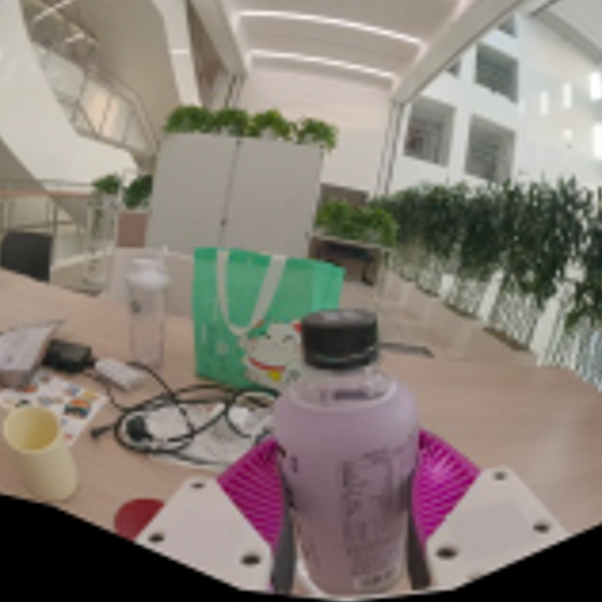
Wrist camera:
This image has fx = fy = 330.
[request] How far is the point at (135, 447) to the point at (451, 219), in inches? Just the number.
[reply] 161.0
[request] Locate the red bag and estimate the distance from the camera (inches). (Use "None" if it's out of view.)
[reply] None
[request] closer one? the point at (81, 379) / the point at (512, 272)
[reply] point at (81, 379)
